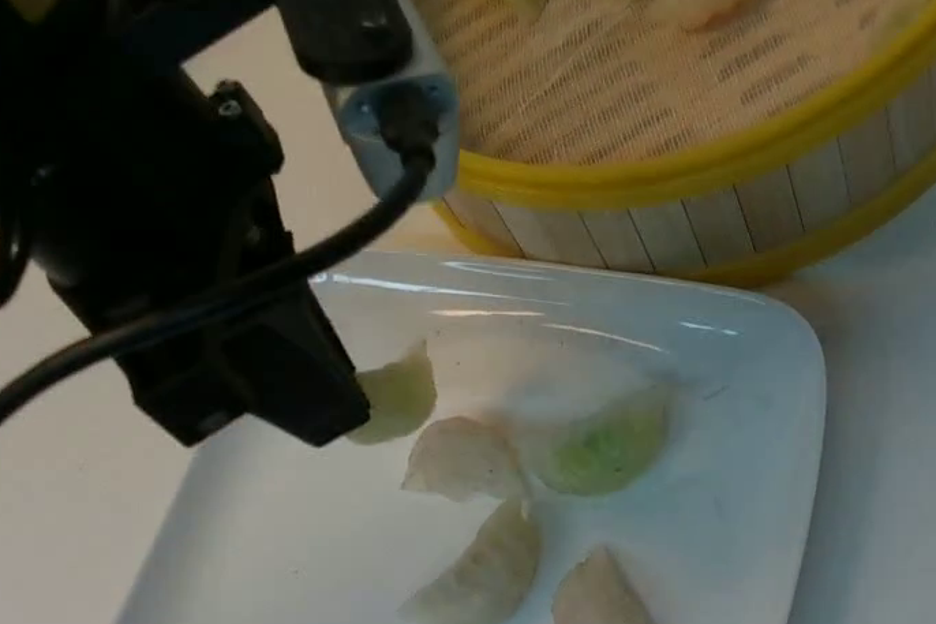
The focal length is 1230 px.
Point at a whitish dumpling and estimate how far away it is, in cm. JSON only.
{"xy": [471, 597], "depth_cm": 41.8}
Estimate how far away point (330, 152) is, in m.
0.545
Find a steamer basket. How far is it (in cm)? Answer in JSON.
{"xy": [726, 210], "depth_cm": 41.6}
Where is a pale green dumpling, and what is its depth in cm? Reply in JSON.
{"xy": [399, 385], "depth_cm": 42.4}
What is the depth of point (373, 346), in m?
0.487
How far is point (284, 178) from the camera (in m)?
0.548
